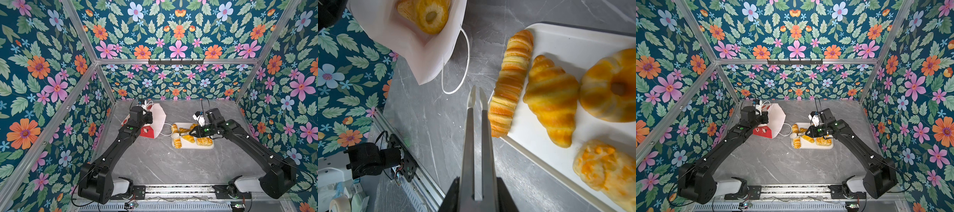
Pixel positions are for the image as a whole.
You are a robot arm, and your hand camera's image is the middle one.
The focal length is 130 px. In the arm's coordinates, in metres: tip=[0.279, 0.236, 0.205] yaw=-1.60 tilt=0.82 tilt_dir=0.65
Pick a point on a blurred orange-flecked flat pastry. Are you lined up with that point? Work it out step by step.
Blurred orange-flecked flat pastry: at (613, 172)
Going straight down, the gripper lands at: (529, 150)
Offset right in the picture ~ 0.104 m
Offset up in the picture ~ -0.013 m
Picture right, in the arm's axes = (cos(yaw), sin(yaw)) = (cos(-1.60), sin(-1.60)) = (-0.029, -1.000)
Picture up, in the arm's axes = (-sin(yaw), cos(yaw)) = (1.000, -0.029)
Move = offset right * picture right + offset up * picture up = 0.104 * (-0.029, -1.000) + (-0.013) * (1.000, -0.029) = (-0.016, -0.104) m
New position = tip + move = (0.279, 0.236) + (-0.016, -0.104) = (0.263, 0.132) m
Length of the move = sqrt((-0.016)**2 + (-0.104)**2) = 0.105 m
Lined up (within 0.02 m)? 0.105 >= 0.02, so no
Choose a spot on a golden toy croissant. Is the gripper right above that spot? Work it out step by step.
Golden toy croissant: at (551, 99)
Going straight down, the gripper lands at: (529, 150)
Offset right in the picture ~ 0.046 m
Offset up in the picture ~ 0.078 m
Picture right, in the arm's axes = (cos(yaw), sin(yaw)) = (cos(-1.60), sin(-1.60)) = (-0.029, -1.000)
Picture up, in the arm's axes = (-sin(yaw), cos(yaw)) = (1.000, -0.029)
Move = offset right * picture right + offset up * picture up = 0.046 * (-0.029, -1.000) + 0.078 * (1.000, -0.029) = (0.077, -0.048) m
New position = tip + move = (0.279, 0.236) + (0.077, -0.048) = (0.356, 0.188) m
Length of the move = sqrt(0.077**2 + (-0.048)**2) = 0.091 m
Lined up (within 0.02 m)? 0.091 >= 0.02, so no
